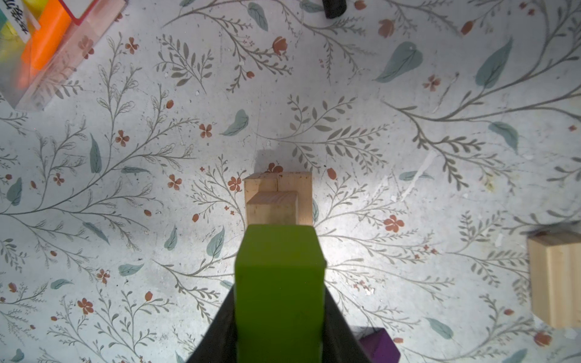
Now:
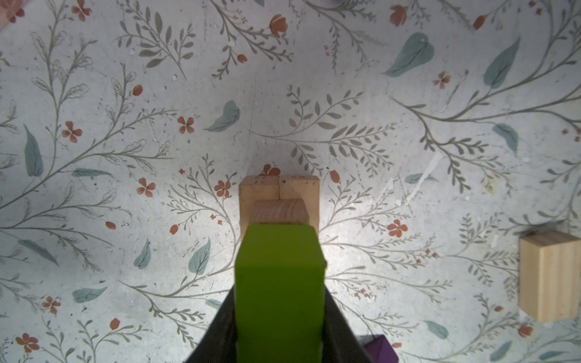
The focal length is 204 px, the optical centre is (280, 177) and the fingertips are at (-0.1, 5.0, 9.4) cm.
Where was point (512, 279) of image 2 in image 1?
[523, 281]
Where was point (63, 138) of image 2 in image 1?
[116, 143]
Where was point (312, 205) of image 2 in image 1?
[305, 197]
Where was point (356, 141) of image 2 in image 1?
[351, 141]
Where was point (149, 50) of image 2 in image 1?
[178, 72]
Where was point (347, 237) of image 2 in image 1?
[345, 230]
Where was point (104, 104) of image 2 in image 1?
[145, 116]
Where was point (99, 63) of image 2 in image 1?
[143, 85]
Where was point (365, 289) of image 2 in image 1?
[364, 281]
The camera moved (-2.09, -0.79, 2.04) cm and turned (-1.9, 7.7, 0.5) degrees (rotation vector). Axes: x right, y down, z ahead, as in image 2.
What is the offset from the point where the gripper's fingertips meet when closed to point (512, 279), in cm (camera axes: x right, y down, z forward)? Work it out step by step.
In image 1: (523, 281)
Lens distortion: small
Without the rotation = (523, 281) rotated by (1.9, -7.7, -0.5) degrees = (463, 258)
Disparity in x = 463 - 512 = -49 px
Pixels from centre = 463 - 280 = 183 px
Depth = (focal length × move right - pixels from centre × move ahead) / disparity = (204 × (-2.09) - 183 × 2.04) / (-49) = (-426.36 - 373.32) / (-49) = -799.68 / (-49) = 16.3 cm
Right of the camera ≈ 18.7 cm
Down from the camera ≈ 7.6 cm
From the fingertips = (right, down, depth) - fingertips = (18.7, 7.6, 16.3) - (-0.1, 5.0, 9.4) = (18.8, 2.6, 6.9) cm
Between the fingers? no
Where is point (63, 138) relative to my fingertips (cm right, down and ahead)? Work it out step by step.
In image 1: (116, 143)
Lens distortion: small
Without the rotation = (116, 143) rotated by (1.9, -7.7, -0.5) degrees = (63, 133)
Disparity in y = 133 - 138 = -5 px, too small to triangulate
Depth by eye ≈ 14.8 cm
Right of the camera ≈ -15.8 cm
Down from the camera ≈ -2.6 cm
From the fingertips = (right, down, depth) - fingertips = (-15.8, -2.6, 14.8) - (-0.1, 5.0, 9.4) = (-15.7, -7.6, 5.4) cm
Between the fingers? no
